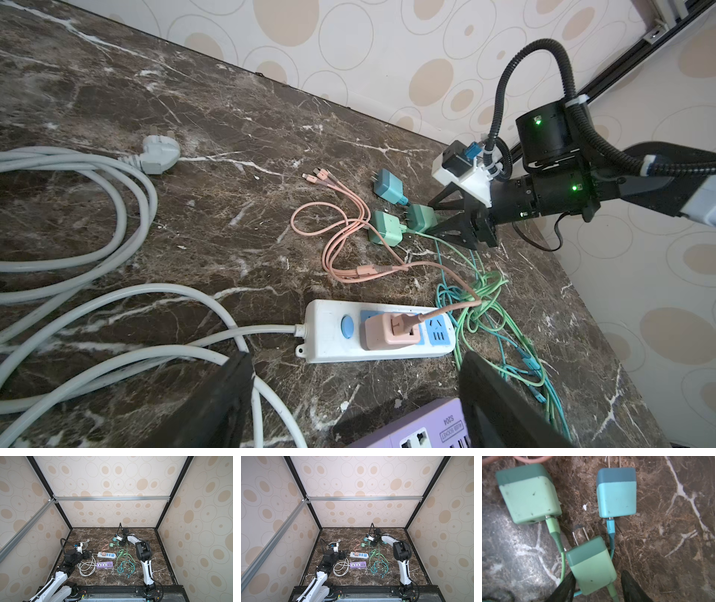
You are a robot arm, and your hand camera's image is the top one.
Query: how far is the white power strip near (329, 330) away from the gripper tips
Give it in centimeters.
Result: 15.6 cm
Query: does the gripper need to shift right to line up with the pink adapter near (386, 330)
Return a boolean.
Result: true
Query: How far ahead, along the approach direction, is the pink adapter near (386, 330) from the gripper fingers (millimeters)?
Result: 95 mm
